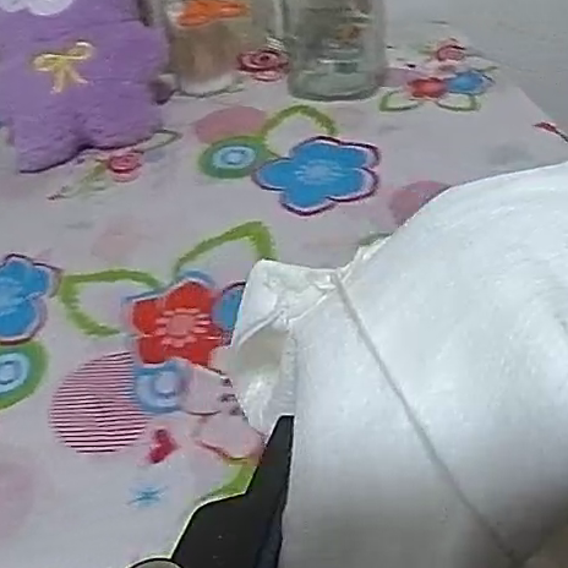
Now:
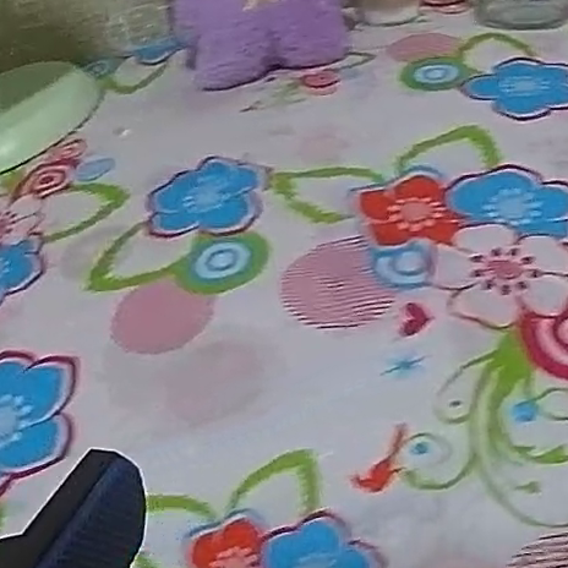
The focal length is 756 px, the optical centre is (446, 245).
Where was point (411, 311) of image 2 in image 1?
[160, 438]
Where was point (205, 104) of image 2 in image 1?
[18, 189]
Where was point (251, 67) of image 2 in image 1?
[60, 150]
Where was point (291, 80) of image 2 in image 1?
[98, 163]
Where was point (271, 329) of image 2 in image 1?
[39, 451]
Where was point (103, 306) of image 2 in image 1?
out of view
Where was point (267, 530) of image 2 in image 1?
out of view
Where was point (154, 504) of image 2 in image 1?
out of view
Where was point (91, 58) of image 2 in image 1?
out of view
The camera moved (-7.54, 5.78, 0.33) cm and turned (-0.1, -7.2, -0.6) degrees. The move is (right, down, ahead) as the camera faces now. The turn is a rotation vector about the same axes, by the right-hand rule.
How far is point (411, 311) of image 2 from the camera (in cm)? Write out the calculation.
In image 1: (160, 438)
Lens distortion: too large to triangulate
Depth ≈ 33.3 cm
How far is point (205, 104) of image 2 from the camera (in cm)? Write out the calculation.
In image 1: (18, 189)
Lens distortion: too large to triangulate
Depth ≈ 52.1 cm
